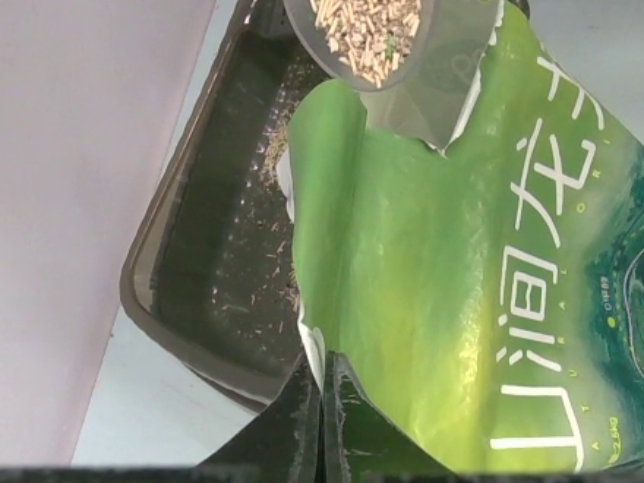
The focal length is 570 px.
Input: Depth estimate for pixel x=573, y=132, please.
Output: 22.4 centimeters
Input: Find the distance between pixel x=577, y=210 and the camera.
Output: 23.1 centimeters
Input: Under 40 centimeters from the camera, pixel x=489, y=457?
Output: yes
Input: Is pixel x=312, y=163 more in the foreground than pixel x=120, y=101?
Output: yes
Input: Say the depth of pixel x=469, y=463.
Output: 17.7 centimeters
